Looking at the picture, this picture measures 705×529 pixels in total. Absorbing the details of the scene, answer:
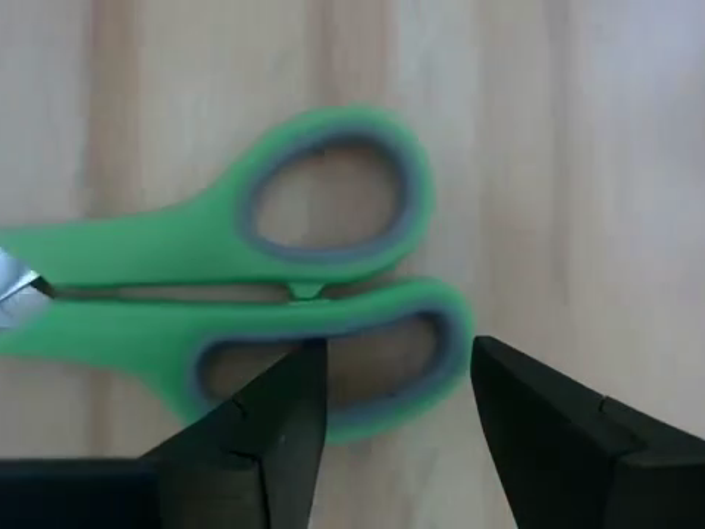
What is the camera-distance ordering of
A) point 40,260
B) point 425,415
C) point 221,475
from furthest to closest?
point 425,415
point 40,260
point 221,475

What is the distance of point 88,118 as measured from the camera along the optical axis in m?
0.091

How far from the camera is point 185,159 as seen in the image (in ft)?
0.315

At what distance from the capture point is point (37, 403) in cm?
9.1

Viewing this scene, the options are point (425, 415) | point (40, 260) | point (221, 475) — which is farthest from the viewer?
point (425, 415)

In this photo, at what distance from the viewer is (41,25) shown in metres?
0.089

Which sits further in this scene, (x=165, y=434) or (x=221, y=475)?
(x=165, y=434)

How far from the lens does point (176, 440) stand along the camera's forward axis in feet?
0.205

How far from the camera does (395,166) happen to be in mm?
109

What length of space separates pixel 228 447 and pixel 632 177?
12.3cm

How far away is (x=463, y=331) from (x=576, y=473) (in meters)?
0.050

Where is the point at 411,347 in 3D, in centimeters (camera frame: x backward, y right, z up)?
(-11.2, 1.4, -2.0)

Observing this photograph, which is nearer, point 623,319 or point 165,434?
point 165,434

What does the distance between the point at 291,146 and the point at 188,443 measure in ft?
0.205

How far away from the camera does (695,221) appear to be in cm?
13.4

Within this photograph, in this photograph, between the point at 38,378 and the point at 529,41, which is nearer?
the point at 38,378

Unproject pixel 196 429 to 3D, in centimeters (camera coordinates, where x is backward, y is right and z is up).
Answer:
(-6.5, -2.1, -2.3)

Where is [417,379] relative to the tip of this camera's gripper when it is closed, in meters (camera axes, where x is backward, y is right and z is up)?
(-0.002, 0.005, -0.007)

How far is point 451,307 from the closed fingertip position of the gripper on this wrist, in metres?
0.017

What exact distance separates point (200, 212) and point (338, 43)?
0.155 feet

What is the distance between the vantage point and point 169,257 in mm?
95

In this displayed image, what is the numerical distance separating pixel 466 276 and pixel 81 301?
3.28 inches

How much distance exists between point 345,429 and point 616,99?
10.9cm

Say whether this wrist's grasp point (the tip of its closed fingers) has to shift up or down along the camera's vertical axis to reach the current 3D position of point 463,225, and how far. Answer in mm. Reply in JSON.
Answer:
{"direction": "up", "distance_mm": 29}

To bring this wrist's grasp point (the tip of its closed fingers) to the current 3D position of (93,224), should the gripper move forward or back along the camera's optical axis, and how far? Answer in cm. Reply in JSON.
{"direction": "back", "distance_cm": 1.8}

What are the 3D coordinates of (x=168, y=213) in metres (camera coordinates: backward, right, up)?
(-0.094, -0.037, 0.010)

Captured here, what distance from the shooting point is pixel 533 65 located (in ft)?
0.389
